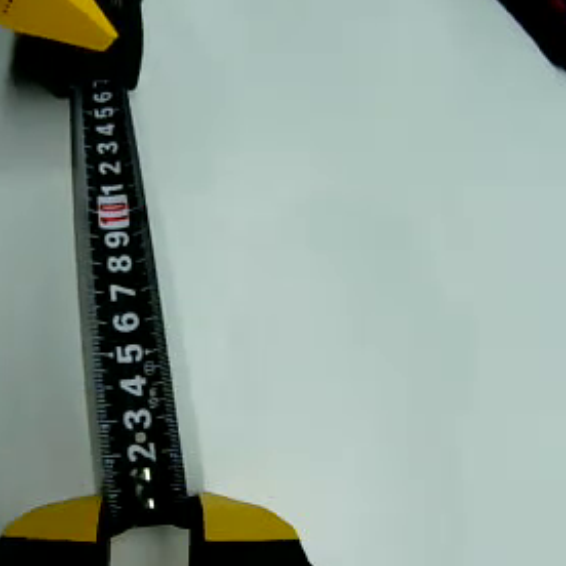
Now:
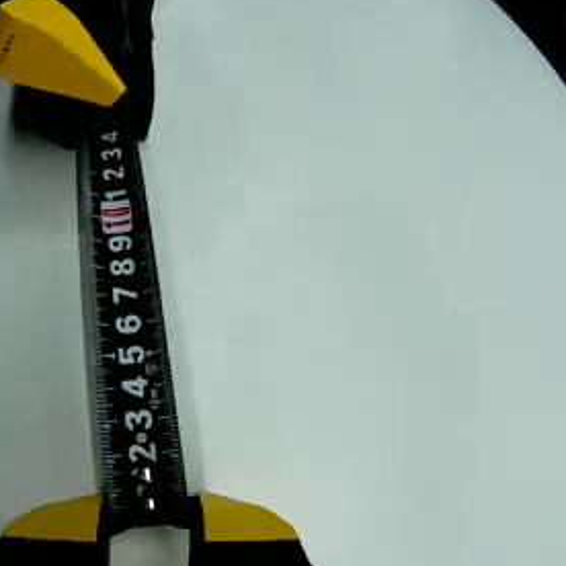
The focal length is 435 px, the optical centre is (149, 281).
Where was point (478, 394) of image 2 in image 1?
[457, 332]
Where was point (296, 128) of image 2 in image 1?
[276, 84]
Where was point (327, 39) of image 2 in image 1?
[309, 10]
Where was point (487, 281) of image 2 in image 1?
[463, 228]
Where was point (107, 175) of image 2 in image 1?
[98, 116]
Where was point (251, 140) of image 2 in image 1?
[233, 93]
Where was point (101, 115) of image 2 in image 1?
[94, 70]
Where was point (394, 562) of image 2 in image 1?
[379, 496]
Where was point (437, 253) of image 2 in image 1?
[413, 198]
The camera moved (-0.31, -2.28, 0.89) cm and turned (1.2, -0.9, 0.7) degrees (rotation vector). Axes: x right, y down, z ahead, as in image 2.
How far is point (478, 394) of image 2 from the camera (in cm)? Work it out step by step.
Same point in image 1: (457, 332)
Lens distortion: too large to triangulate
Depth ~ 13.1 cm
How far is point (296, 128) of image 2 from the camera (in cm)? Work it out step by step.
Same point in image 1: (276, 84)
Lens distortion: too large to triangulate
Depth ~ 18.0 cm
